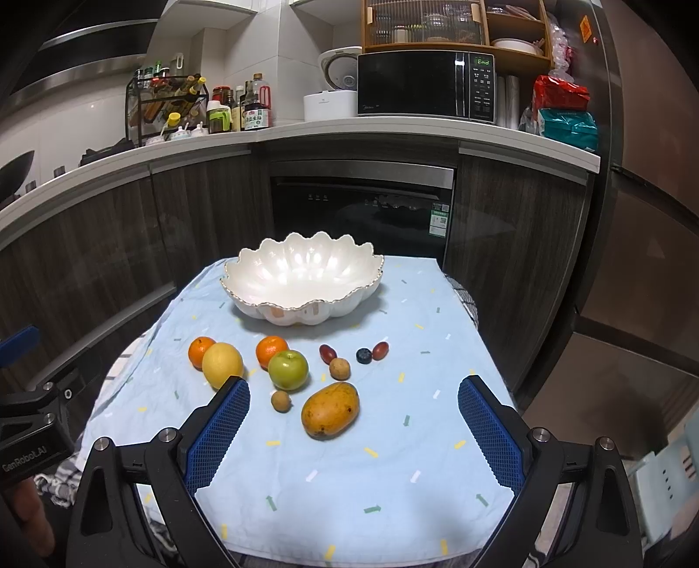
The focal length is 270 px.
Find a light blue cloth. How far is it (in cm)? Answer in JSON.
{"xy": [442, 511], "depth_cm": 17.4}
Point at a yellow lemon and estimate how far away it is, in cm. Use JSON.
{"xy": [222, 361], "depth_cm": 28.0}
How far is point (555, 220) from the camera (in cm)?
46.7
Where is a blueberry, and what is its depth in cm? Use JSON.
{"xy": [362, 355], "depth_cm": 34.6}
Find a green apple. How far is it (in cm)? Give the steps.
Pixel: (287, 369)
Opposite edges: (282, 350), (295, 389)
Size in the image = √((295 − 282)² + (389 − 350)²) = 41 px
Actual size ≈ 4.7 cm
Depth = focal length × actual size ÷ size in the image = 270 × 4.7 ÷ 41 = 31.0 cm
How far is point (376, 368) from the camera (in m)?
0.338
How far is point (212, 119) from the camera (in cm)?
75.1
